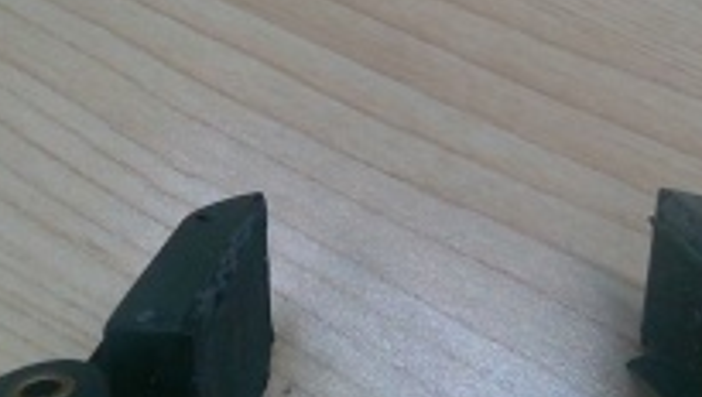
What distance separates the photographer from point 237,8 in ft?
0.480

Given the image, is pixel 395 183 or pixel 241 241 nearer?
pixel 241 241

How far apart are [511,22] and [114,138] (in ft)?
0.248

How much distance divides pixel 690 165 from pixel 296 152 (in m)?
0.066

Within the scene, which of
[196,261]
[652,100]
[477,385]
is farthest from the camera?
[652,100]

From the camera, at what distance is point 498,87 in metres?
0.132

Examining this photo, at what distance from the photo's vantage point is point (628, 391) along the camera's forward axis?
4.06 inches

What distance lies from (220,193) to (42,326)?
0.110ft

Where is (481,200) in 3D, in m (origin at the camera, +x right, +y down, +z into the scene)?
(0.021, 0.000, 0.121)

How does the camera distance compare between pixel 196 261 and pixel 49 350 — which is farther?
pixel 49 350

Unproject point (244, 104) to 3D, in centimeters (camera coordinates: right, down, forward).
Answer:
(-1.9, -1.7, 13.4)

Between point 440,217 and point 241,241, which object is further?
point 440,217

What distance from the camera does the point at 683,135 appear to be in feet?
0.409

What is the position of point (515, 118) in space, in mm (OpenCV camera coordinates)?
(29, -14, 129)

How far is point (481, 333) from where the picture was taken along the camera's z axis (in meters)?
0.109

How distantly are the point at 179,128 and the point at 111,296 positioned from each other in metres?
0.032

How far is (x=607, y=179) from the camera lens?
121mm

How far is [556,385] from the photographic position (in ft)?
0.342

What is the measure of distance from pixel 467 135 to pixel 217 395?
0.071 metres

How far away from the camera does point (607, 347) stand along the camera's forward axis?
10.7cm

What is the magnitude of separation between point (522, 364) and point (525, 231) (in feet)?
0.072

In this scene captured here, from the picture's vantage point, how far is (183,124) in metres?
0.132

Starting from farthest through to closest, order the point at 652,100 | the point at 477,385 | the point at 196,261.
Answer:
the point at 652,100 → the point at 477,385 → the point at 196,261
